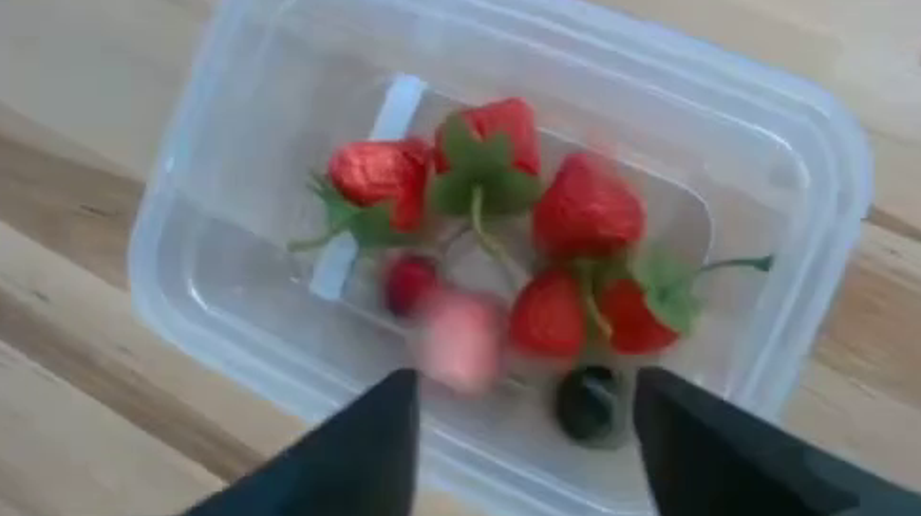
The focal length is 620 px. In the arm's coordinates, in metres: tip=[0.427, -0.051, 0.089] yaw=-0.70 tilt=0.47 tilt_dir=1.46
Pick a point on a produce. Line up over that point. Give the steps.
Produce: pixel (583, 205)
Going straight down, the gripper lands at: (585, 353)
Error right in the image ≈ 0.002 m
Error up in the image ≈ 0.043 m
Image right, in the arm's axes = (cos(yaw), sin(yaw)) = (cos(-0.70), sin(-0.70)) = (0.765, -0.644)
Image up, in the arm's axes = (-sin(yaw), cos(yaw)) = (0.644, 0.765)
Move = error right × image right + error up × image up = 0.002 × (0.765, -0.644) + 0.043 × (0.644, 0.765) = (0.029, 0.032) m
Goal = tip + move = (0.427, -0.051) + (0.029, 0.032) = (0.456, -0.019) m
Length of the move = √(0.029² + 0.032²) = 0.043 m
Already lined up (within 0.02 m)? 0.043 ≥ 0.02, so no
